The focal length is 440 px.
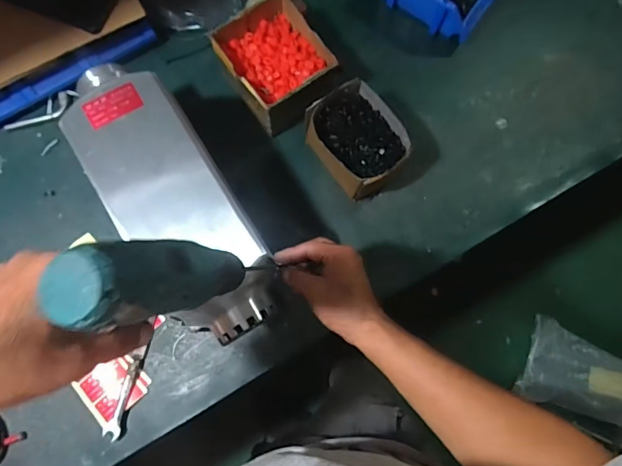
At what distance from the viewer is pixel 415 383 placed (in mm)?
417

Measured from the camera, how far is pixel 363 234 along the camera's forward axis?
71.5 centimetres

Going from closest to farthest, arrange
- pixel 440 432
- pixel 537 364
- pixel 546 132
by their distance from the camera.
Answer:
1. pixel 440 432
2. pixel 546 132
3. pixel 537 364

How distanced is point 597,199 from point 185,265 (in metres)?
1.526

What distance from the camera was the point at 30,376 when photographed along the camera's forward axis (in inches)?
9.70

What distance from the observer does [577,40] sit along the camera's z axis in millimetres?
786

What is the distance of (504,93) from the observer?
76.5 cm

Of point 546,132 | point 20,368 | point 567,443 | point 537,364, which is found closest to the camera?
point 20,368

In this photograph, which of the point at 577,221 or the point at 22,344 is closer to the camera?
the point at 22,344

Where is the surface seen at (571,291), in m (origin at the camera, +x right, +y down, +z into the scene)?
(0.832, 0.186, 1.423)

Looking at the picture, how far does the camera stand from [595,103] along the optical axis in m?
0.761

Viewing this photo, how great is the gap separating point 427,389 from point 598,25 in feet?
2.495

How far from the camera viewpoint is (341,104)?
2.237ft

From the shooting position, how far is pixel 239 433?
128.5cm

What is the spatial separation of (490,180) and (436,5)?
11.89 inches

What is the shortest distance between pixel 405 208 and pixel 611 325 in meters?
1.160

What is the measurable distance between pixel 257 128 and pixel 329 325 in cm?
38.8

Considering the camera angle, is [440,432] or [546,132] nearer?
[440,432]

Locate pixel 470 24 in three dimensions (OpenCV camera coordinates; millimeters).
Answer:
(265, -347, 740)

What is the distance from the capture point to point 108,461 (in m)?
0.650

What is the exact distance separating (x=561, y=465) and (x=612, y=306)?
1362mm

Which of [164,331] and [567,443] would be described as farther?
[164,331]

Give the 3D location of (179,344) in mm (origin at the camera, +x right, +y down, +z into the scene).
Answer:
(-200, 169, 678)
